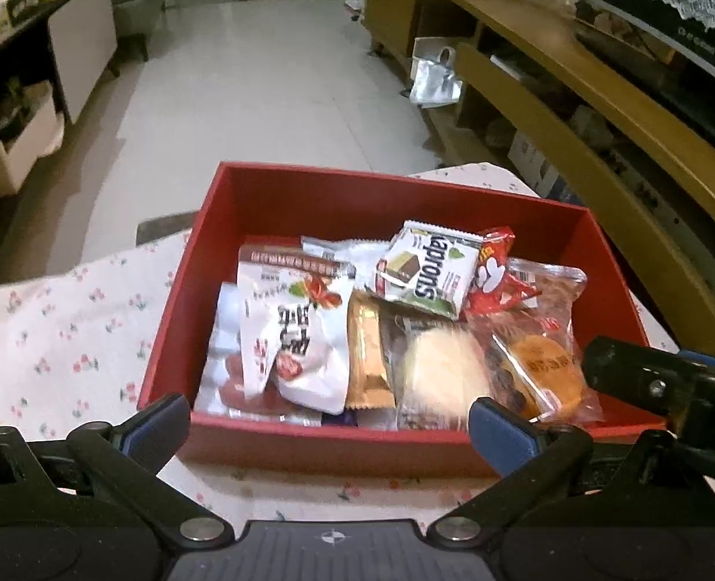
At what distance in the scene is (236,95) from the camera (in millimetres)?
1092

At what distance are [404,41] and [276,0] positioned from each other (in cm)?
133.4

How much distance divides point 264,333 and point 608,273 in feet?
0.773

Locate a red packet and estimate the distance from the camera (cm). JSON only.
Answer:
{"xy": [499, 273], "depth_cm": 27.2}

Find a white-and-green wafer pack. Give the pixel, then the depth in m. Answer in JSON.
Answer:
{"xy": [427, 267], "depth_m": 0.265}

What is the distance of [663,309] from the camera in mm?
357

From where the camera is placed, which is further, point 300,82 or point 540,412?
point 300,82

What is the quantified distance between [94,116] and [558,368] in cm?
125.4

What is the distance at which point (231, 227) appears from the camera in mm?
297

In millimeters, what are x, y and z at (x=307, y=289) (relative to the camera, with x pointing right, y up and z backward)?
(-27, 1, -236)

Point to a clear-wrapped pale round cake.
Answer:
(441, 369)

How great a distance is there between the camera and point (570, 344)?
23.4 centimetres

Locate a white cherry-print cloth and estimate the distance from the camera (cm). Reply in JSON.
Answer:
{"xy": [44, 328], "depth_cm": 24.8}

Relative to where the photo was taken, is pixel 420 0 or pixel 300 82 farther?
pixel 300 82

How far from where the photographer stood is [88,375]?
239 millimetres

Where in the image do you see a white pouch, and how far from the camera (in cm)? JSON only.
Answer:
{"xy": [296, 328], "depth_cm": 21.8}

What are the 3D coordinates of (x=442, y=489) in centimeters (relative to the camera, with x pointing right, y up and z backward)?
(5.0, -11.4, -22.7)

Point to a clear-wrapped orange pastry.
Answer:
(545, 363)

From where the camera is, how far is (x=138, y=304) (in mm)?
278

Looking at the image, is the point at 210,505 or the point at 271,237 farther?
the point at 271,237

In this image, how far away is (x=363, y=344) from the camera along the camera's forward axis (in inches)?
9.24

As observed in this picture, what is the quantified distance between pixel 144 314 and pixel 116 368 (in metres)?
0.045

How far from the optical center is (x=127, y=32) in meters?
1.114
